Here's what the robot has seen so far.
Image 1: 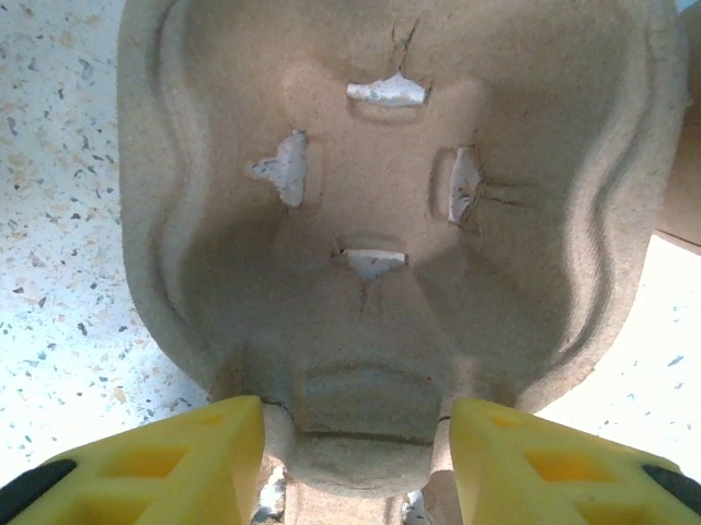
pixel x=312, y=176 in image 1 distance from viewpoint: 11.9 centimeters
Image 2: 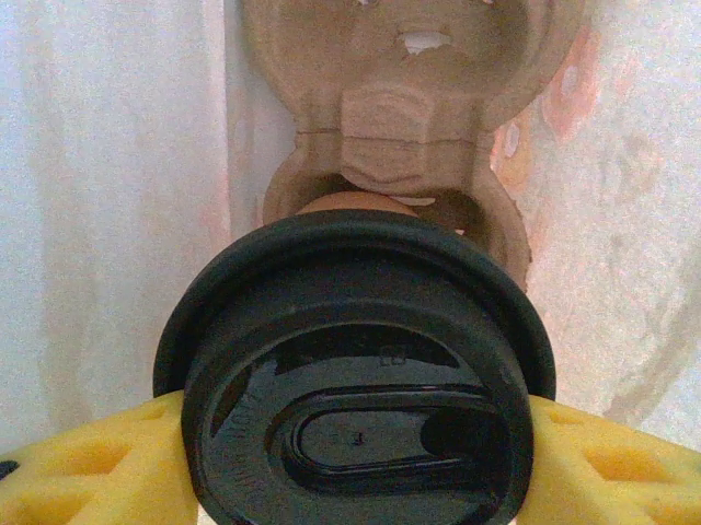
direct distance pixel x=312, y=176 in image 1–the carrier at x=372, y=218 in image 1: 2.1 centimeters
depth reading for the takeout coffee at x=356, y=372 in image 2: 7.1 centimeters
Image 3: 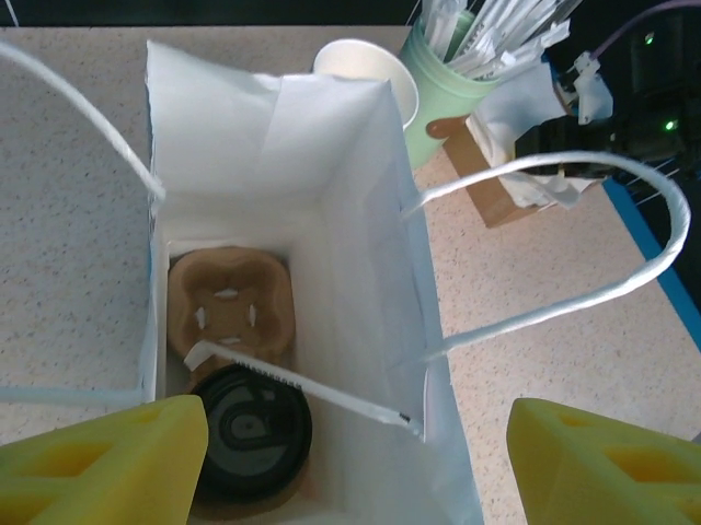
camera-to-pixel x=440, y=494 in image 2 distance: 7.8 centimeters
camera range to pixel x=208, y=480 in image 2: 7.7 centimeters
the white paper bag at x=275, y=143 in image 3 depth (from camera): 23.1 centimeters
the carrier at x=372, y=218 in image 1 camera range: 12.2 centimeters
